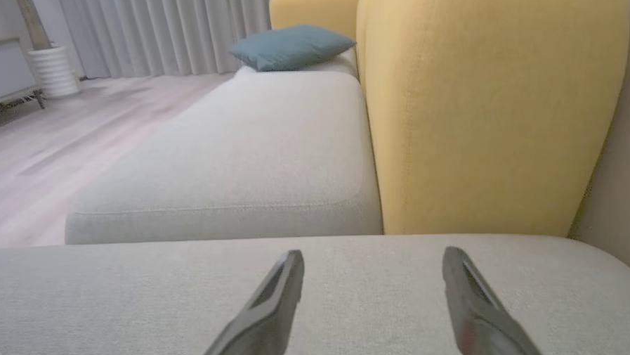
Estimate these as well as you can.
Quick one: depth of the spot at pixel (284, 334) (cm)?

Roughly 8.6 centimeters

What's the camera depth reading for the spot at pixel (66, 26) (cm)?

Roughly 369.3 centimeters

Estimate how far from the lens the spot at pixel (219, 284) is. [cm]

Roughly 36.2 centimeters

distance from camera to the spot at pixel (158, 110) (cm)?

Roughly 259.2 centimeters

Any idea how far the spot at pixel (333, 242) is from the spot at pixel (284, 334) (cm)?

Roughly 35.6 centimeters

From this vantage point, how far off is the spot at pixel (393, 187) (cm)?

Roughly 54.7 centimeters

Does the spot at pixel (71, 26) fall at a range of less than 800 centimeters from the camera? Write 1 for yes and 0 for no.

1

